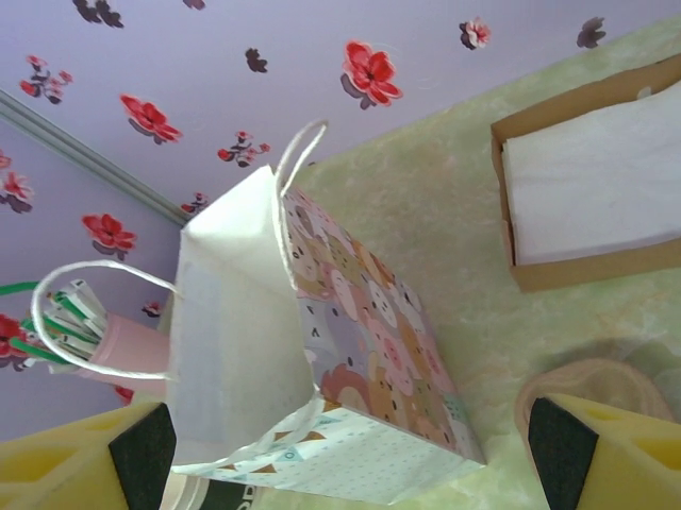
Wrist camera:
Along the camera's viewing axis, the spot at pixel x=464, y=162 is 22.9 inches out.
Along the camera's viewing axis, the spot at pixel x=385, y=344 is 12.4 inches out.
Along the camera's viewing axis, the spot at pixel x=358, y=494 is 13.8 inches out.
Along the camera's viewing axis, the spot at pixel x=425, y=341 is 16.8 inches out.
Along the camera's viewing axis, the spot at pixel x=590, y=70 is 20.9 inches out.
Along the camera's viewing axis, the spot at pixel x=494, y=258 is 19.0 inches out.
